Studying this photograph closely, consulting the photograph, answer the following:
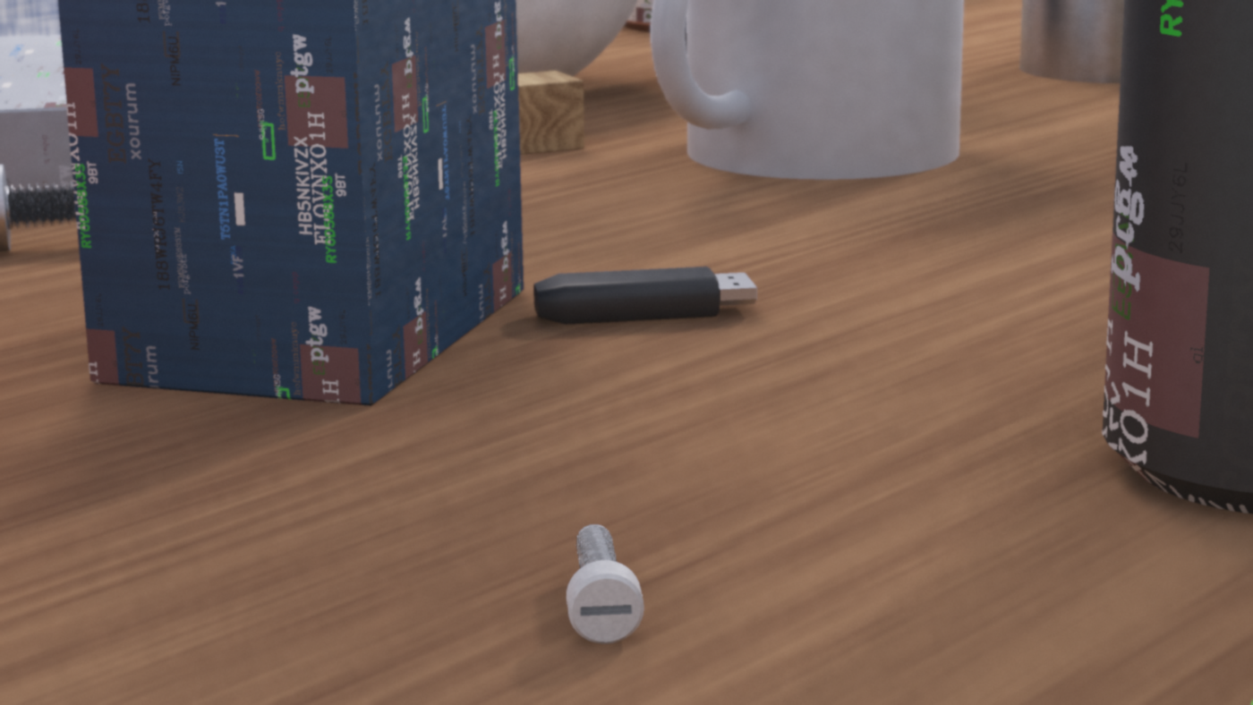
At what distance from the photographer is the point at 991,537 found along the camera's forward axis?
36.8 centimetres

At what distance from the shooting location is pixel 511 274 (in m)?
0.518

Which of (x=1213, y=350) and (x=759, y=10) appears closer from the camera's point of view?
(x=1213, y=350)

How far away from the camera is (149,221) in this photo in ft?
1.457

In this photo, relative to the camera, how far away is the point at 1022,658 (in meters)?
0.320

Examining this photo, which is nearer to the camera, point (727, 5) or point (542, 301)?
point (542, 301)

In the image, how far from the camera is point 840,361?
0.468 metres

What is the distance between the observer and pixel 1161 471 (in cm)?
37.9

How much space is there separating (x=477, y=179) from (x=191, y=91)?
0.260 feet

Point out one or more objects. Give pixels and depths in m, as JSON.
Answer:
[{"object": "cube", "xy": [550, 112], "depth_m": 0.693}, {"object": "bolt", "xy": [602, 590], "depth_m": 0.324}]

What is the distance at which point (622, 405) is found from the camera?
0.440 meters

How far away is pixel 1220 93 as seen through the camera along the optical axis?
355 mm

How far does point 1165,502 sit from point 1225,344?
0.110 ft

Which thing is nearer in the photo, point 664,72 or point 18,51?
point 664,72

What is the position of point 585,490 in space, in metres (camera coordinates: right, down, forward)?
(-0.007, 0.025, 0.392)

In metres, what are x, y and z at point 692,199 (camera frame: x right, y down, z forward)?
(0.019, -0.044, 0.627)

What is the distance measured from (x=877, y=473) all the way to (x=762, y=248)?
0.579ft

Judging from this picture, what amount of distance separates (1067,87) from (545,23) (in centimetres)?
20.0
